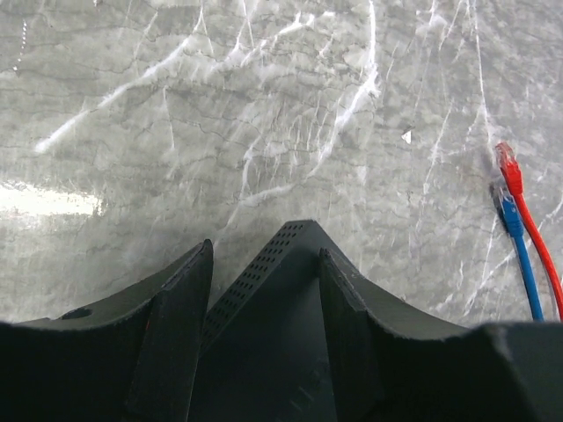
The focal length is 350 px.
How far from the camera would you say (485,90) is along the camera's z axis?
26.3 cm

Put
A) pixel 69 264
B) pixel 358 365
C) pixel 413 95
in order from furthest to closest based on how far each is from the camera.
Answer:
pixel 413 95, pixel 69 264, pixel 358 365

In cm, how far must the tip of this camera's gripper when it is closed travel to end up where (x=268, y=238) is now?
2.1

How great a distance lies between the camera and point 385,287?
0.203 m

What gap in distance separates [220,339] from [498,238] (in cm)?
22.5

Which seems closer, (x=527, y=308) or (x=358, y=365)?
(x=358, y=365)

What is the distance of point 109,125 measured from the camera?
5.53 inches

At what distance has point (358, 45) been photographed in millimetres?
206

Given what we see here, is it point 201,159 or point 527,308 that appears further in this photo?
point 527,308

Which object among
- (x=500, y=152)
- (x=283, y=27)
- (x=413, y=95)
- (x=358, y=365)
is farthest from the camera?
(x=500, y=152)

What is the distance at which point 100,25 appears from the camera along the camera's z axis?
0.464 ft

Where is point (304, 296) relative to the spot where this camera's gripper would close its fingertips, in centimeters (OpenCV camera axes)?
(1.7, 2.0, 0.8)

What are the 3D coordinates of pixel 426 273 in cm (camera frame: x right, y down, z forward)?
(9.3, 3.9, 21.9)

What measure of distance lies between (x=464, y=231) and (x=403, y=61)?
0.405ft

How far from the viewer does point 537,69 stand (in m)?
0.301

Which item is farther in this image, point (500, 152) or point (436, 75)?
point (500, 152)

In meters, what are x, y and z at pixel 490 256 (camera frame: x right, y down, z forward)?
(0.155, 0.032, 0.251)

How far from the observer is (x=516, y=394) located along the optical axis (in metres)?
0.032

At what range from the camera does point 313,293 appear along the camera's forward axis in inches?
6.27

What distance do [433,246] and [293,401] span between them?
133mm

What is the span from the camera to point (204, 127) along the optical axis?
15.9 centimetres

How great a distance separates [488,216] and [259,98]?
7.64 inches

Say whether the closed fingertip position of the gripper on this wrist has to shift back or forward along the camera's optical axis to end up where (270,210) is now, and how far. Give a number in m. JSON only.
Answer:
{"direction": "forward", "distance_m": 0.022}

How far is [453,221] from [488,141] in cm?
7.7

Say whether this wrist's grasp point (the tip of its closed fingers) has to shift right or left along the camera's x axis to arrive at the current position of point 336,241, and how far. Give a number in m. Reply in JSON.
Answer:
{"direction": "right", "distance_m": 0.037}

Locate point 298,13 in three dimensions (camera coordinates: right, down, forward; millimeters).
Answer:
(10, -110, 188)
